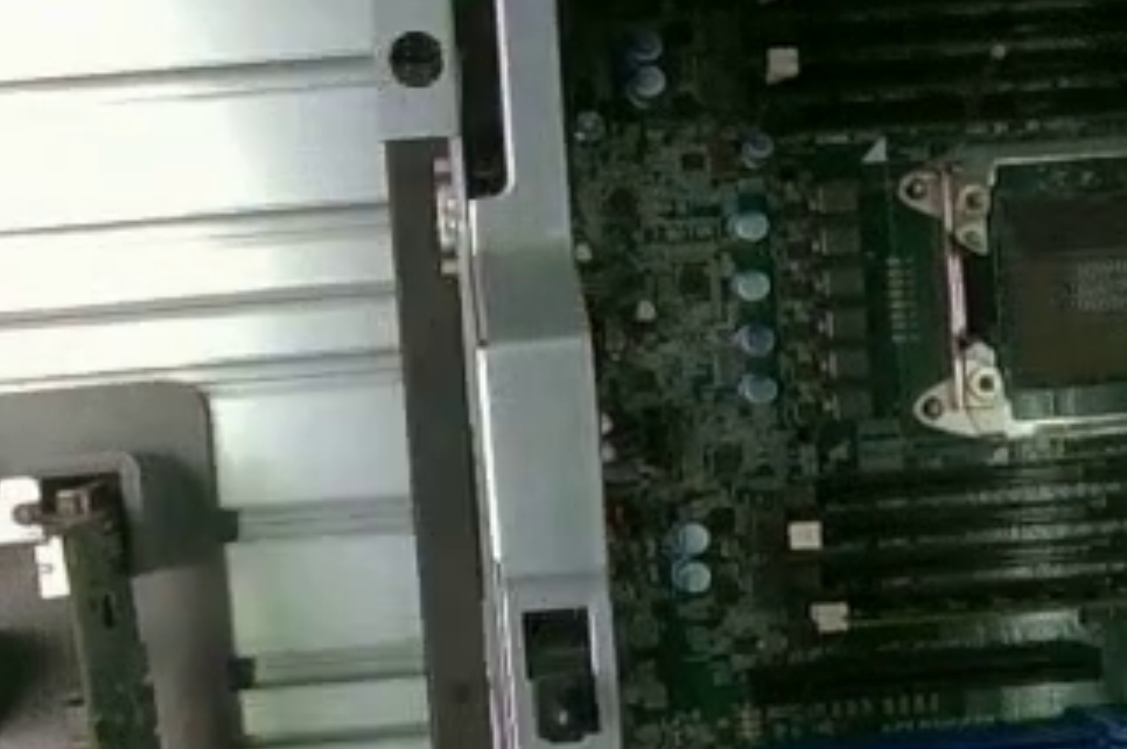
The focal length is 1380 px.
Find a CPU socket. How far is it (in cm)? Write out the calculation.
Position in the image: (1107, 267)
Edges: (1083, 143), (1096, 420)
Apparent span = √((1096 - 1083)² + (420 - 143)²) = 277 px
Real span ≈ 7.1 cm
Distance = focal length · real span / apparent span = 1380 · 7.1 / 277 = 35.4 cm
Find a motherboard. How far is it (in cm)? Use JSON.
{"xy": [1100, 355], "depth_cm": 35.3}
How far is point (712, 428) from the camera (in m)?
0.35
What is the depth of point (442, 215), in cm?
33.9
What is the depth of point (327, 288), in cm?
36.9
